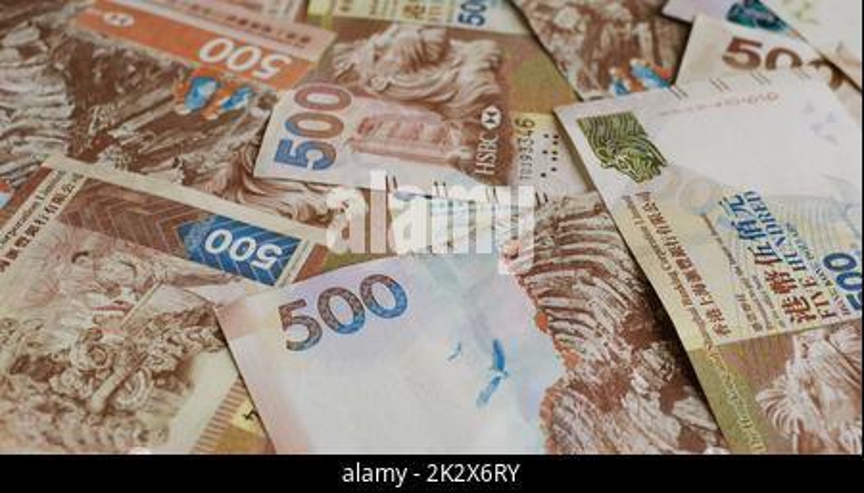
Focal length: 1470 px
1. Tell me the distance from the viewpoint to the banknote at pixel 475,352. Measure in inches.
Roughly 13.7 in from the viewpoint.
